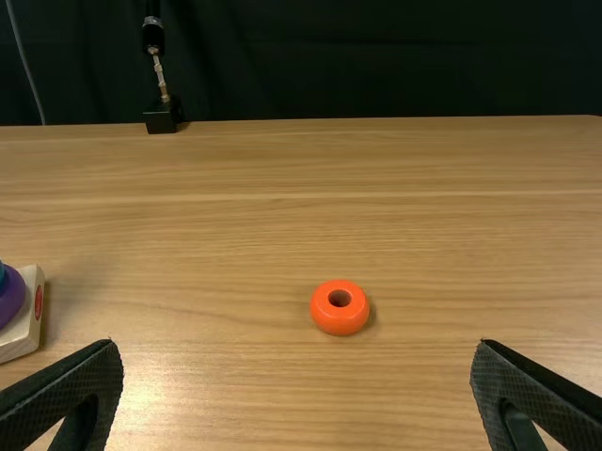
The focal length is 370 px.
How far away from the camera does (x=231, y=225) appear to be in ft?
1.24

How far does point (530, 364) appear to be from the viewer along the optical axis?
0.08 m

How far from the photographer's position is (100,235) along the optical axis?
37.2 centimetres

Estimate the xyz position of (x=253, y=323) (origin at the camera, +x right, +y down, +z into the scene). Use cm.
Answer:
(-3.2, 7.4, 27.8)

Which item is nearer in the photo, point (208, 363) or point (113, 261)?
point (208, 363)

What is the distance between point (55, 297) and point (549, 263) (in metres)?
0.43

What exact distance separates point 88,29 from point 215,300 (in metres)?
0.63

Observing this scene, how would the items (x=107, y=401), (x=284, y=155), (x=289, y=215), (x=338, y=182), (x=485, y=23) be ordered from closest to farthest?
(x=107, y=401) → (x=289, y=215) → (x=338, y=182) → (x=284, y=155) → (x=485, y=23)

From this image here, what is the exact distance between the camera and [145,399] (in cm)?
23.3

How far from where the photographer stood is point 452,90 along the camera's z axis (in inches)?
25.70

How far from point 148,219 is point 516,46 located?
2.098 feet

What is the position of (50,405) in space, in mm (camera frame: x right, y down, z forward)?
(-47, 35, 70)

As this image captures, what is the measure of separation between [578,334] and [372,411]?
0.541 ft

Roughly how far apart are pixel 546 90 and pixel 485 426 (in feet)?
2.41

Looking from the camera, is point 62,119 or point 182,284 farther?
point 62,119

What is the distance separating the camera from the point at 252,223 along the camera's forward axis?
0.38m

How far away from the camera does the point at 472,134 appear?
0.53 meters

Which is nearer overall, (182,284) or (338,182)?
(182,284)

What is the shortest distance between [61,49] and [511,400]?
2.799ft

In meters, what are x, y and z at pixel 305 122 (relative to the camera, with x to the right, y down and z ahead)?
(0.016, -0.169, 0.588)

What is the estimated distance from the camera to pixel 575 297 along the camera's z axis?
0.29 metres

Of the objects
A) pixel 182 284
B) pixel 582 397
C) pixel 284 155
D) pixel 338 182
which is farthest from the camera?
pixel 284 155

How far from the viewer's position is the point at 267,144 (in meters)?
0.53
